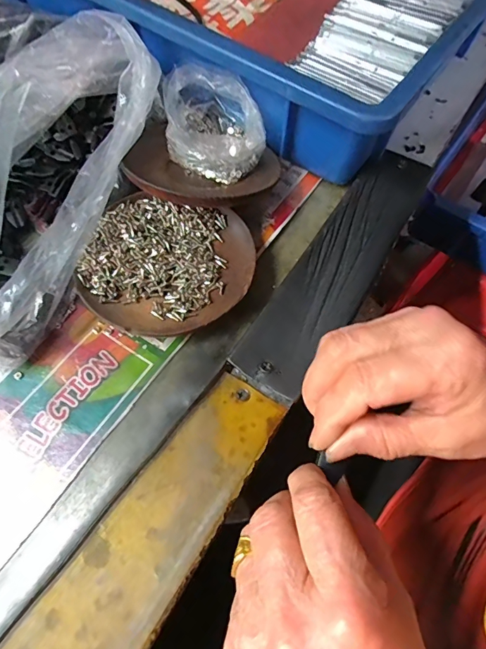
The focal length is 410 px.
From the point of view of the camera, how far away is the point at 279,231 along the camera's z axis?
0.305 m

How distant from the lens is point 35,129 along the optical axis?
29.5cm

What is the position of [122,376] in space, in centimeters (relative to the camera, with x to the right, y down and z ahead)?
(-7.2, 3.1, 24.7)

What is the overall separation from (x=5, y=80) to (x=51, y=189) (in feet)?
0.230

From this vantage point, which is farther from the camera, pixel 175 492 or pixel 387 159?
pixel 387 159

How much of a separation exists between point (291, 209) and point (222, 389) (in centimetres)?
15.1

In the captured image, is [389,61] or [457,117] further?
[457,117]

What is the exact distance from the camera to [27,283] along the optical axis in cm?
23.4

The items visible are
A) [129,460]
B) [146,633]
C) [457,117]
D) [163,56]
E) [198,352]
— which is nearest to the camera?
[146,633]

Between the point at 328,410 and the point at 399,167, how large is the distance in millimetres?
233

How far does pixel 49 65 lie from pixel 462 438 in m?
0.339

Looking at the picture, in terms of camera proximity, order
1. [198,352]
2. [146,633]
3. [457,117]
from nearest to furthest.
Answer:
[146,633]
[198,352]
[457,117]

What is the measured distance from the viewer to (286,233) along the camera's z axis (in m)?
0.307

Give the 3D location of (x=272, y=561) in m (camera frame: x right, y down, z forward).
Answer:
(0.011, 0.090, 0.157)

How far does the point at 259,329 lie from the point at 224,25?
34.1cm

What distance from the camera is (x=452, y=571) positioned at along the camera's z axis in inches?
9.00

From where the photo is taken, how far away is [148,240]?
0.902 feet

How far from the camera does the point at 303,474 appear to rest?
0.185 metres

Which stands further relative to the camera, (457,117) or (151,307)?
(457,117)

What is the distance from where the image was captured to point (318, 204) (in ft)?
1.058

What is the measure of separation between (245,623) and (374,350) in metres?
0.119

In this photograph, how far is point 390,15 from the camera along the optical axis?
0.347 meters

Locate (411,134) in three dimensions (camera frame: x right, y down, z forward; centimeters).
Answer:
(14.9, -16.7, 36.2)
